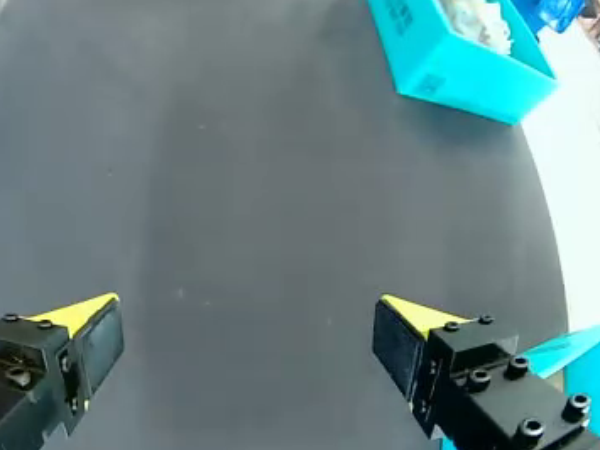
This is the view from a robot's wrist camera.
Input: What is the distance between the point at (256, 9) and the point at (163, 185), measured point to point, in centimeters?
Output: The point at (163, 185) lies at a distance from the point at (256, 9) of about 33.2 cm.
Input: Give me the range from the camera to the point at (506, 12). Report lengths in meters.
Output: In camera coordinates, the point at (506, 12) has a depth of 0.562 m.
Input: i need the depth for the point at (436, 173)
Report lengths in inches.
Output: Relative to the camera, the point at (436, 173) sits at a depth of 18.9 in.
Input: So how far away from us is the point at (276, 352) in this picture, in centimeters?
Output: The camera sees the point at (276, 352) at a depth of 33.3 cm.
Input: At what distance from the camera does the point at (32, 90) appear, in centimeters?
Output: The point at (32, 90) appears at a camera distance of 32.0 cm.
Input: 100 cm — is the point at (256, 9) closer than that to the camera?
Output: yes
